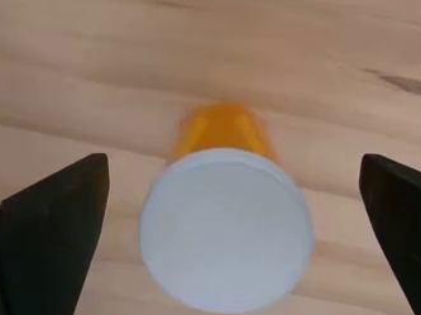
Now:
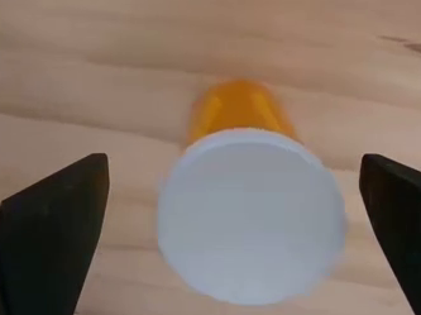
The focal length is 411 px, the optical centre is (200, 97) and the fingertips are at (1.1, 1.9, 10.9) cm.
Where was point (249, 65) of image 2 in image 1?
[234, 89]
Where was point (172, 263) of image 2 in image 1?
[152, 272]
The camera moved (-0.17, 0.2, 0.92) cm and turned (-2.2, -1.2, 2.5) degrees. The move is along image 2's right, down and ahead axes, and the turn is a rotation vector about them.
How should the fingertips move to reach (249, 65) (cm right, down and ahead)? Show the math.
Same point in image 1: (234, 89)
Lens distortion: small
Corrected for the turn = (234, 89) rotated by (2.2, 1.2, -2.5) degrees = (242, 71)
Shift in x = 242 − 249 = -7 px, too small to triangulate
Depth by eye ≈ 15.2 cm
Right of the camera = (x − centre x) × depth / focal length = (249 − 200) × 15.2 / 411 = 1.8 cm
Down from the camera = (y − centre y) × depth / focal length = (65 − 97) × 15.2 / 411 = -1.2 cm
From the fingertips = (right, down, depth) − fingertips = (1.8, -1.2, 15.2) − (1.1, 1.9, 10.9) = (0.7, -3.1, 4.3) cm
Between the fingers? no
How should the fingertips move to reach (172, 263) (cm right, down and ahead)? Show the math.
Same point in image 1: (152, 272)
Lens distortion: small
Corrected for the turn = (152, 272) rotated by (2.2, 1.2, -2.5) degrees = (169, 255)
Shift in y = 255 − 263 = -8 px, too small to triangulate
Depth by eye ≈ 9.7 cm
Right of the camera = (x − centre x) × depth / focal length = (172 − 200) × 9.7 / 411 = -0.7 cm
Down from the camera = (y − centre y) × depth / focal length = (263 − 97) × 9.7 / 411 = 3.9 cm
From the fingertips = (right, down, depth) − fingertips = (-0.7, 3.9, 9.7) − (1.1, 1.9, 10.9) = (-1.8, 2.0, -1.2) cm
Between the fingers? maybe
